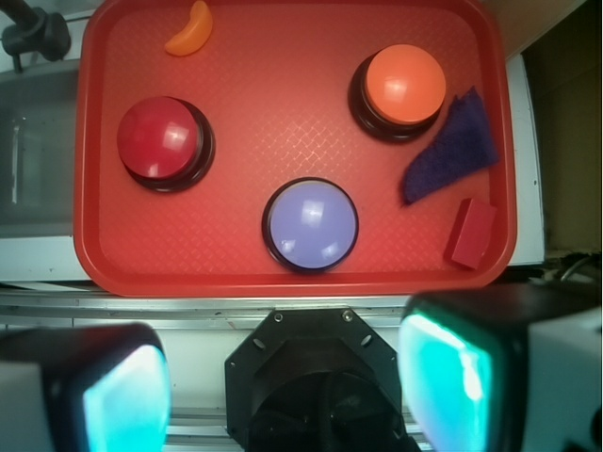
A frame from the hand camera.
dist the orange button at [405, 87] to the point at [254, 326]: 0.255 m.
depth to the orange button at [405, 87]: 0.264 m.
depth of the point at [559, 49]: 0.281 m.
